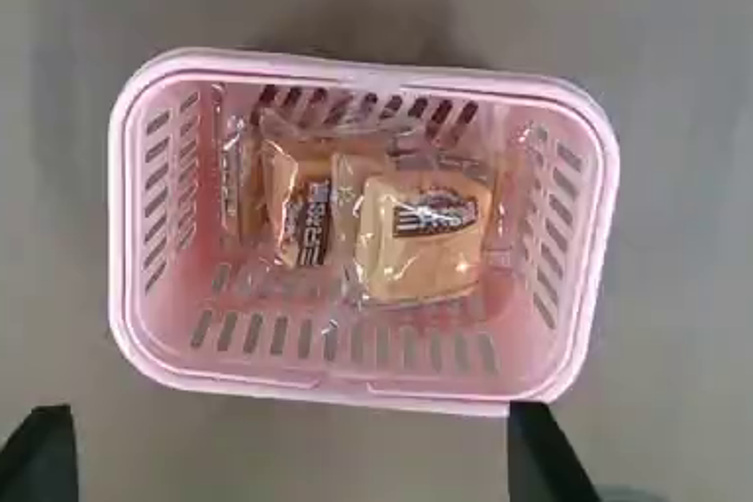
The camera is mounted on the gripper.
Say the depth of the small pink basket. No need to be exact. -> Approximately 465 millimetres
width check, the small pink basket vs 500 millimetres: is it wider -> No
